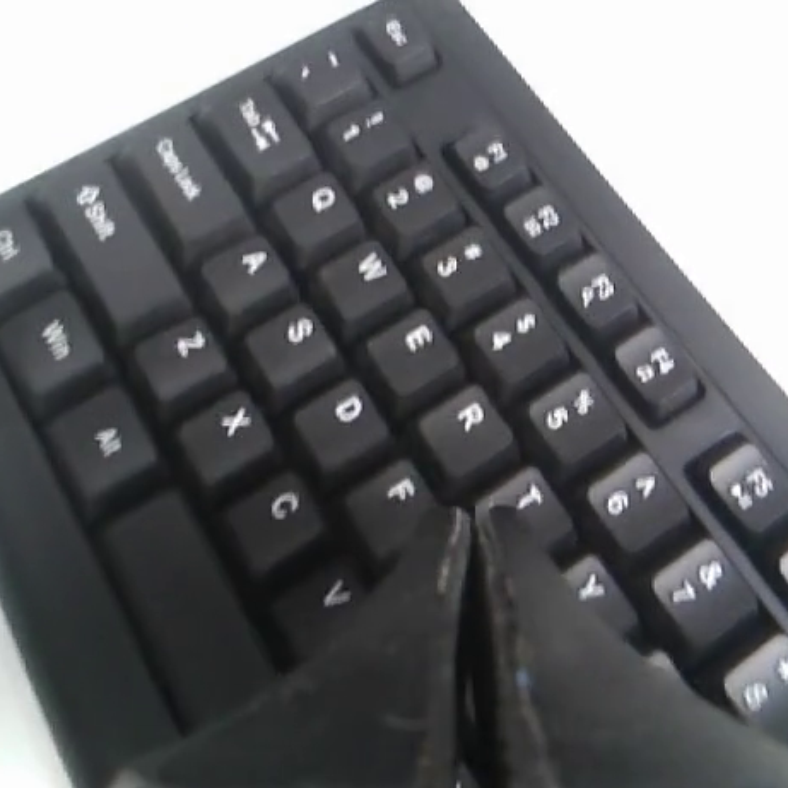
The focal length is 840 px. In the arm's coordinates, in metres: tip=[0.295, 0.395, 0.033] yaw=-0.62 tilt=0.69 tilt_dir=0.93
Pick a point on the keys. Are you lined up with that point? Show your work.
Keys: pixel (351, 412)
Where the gripper would land, going straight down: (463, 622)
Gap right in the picture ~ -0.022 m
Gap up in the picture ~ 0.037 m
Picture right, in the arm's axes = (cos(yaw), sin(yaw)) = (cos(-0.62), sin(-0.62)) = (0.814, -0.581)
Picture up, in the arm's axes = (-sin(yaw), cos(yaw)) = (0.581, 0.814)
Move = gap right * picture right + gap up * picture up = -0.022 * (0.814, -0.581) + 0.037 * (0.581, 0.814) = (0.004, 0.043) m
Target = tip + move = (0.295, 0.395) + (0.004, 0.043) = (0.299, 0.438) m
Distance to move = sqrt(0.004**2 + 0.043**2) = 0.043 m
Lined up (within 0.02 m)? 0.043 >= 0.02, so no
